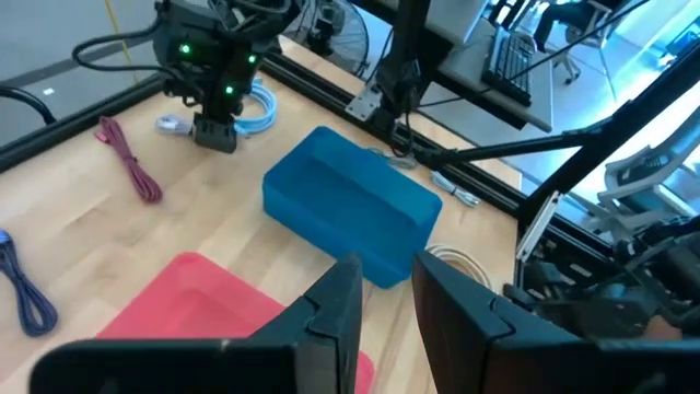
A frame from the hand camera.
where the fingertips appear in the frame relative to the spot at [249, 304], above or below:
above
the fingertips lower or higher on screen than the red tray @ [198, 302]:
higher
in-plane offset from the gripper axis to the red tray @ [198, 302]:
198 mm to the left, then 206 mm down
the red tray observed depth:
427 mm
